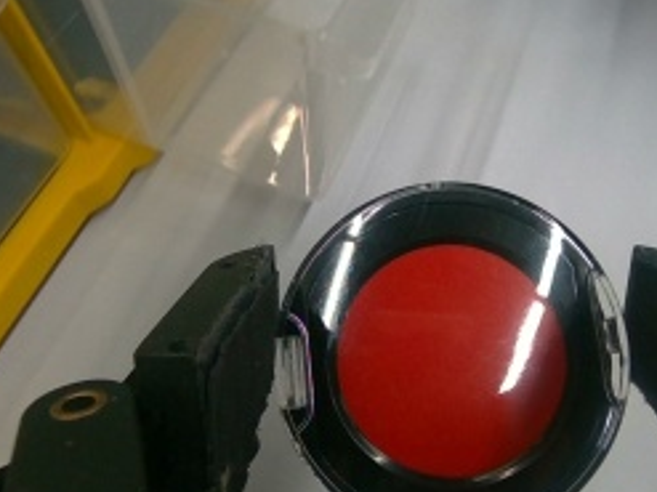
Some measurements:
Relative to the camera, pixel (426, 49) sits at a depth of twenty-nine centimetres.
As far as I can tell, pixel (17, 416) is twenty-one centimetres from the camera.
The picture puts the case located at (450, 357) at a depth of eight centimetres.
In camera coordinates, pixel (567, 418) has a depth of eight centimetres.
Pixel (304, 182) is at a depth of twenty-one centimetres.
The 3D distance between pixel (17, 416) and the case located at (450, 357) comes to eighteen centimetres.
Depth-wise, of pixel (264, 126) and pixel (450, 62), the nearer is pixel (264, 126).
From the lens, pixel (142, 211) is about twenty-five centimetres away.
